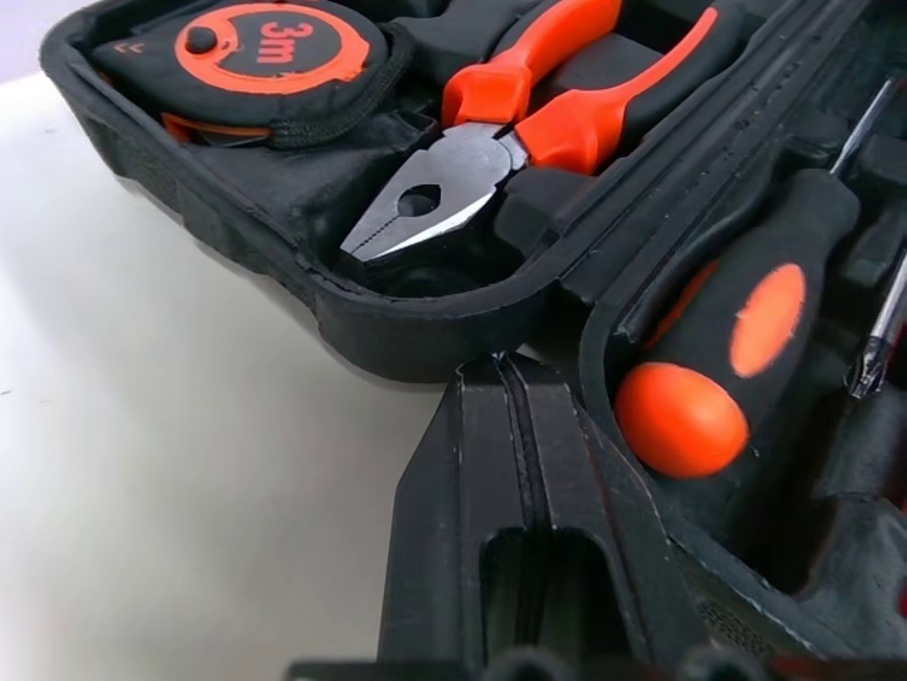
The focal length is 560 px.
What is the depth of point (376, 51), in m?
0.128
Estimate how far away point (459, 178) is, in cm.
11.0
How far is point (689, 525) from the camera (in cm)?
7.4
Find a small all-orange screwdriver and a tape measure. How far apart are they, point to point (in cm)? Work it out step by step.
Small all-orange screwdriver: pixel (726, 351), depth ≈ 9.1 cm
Tape measure: pixel (231, 70), depth ≈ 12.0 cm
Offset across the image ≈ 11.1 cm
Depth offset = 12.0 - 9.1 = 2.9 cm
Distance = √(offset across the image² + depth offset²) = √(11.1² + 2.9²) = 11.5 cm
